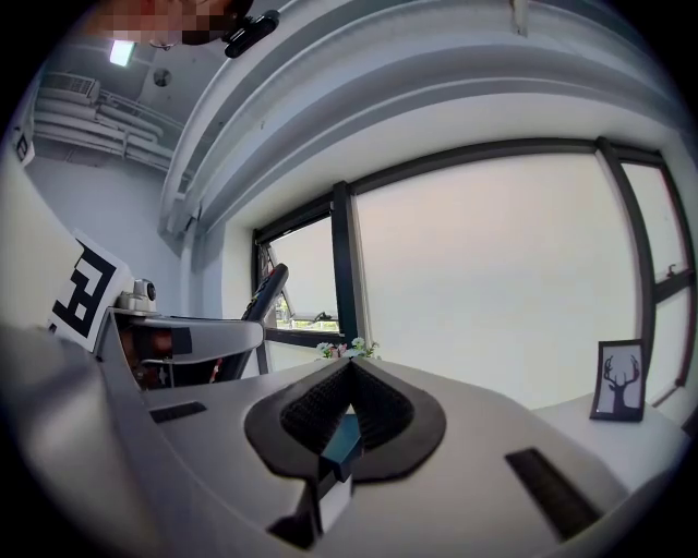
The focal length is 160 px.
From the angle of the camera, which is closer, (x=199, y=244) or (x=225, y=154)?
(x=225, y=154)

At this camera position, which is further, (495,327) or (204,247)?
(204,247)

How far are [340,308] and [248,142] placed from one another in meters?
1.054

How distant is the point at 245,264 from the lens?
4.021 feet

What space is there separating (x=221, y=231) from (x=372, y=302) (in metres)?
1.333

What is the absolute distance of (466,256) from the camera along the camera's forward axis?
0.639m

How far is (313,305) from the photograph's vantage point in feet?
3.902

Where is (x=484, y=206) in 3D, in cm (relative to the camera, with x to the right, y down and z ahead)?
(60.7, -32.8, 59.9)

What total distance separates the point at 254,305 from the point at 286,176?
2.836 ft

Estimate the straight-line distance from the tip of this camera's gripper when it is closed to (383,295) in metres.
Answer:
0.727

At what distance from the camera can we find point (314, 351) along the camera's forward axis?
3.307 feet

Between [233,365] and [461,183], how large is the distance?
99.0 centimetres

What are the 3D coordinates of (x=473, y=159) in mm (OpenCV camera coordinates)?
(606, -590, 603)

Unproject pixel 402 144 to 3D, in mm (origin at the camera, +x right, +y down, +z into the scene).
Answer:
(234, -613, 617)

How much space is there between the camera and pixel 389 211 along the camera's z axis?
82.3cm

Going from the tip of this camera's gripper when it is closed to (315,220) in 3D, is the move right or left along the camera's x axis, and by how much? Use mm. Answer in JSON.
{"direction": "left", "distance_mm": 220}

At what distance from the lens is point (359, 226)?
901mm

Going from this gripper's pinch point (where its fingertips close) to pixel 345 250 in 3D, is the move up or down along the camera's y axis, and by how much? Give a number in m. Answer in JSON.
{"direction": "up", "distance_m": 0.197}

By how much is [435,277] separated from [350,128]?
76.8cm

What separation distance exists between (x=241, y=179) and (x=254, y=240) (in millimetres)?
516

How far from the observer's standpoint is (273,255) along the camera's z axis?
4.459ft

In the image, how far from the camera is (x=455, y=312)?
64.7cm

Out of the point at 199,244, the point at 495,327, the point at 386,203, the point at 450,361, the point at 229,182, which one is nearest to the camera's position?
the point at 495,327

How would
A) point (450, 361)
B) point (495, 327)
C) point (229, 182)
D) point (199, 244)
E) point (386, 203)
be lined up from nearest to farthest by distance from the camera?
point (495, 327) < point (450, 361) < point (386, 203) < point (229, 182) < point (199, 244)

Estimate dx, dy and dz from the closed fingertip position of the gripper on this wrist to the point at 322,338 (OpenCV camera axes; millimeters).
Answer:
(-163, 296, 811)

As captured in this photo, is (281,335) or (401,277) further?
(281,335)

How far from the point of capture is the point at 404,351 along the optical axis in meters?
0.743
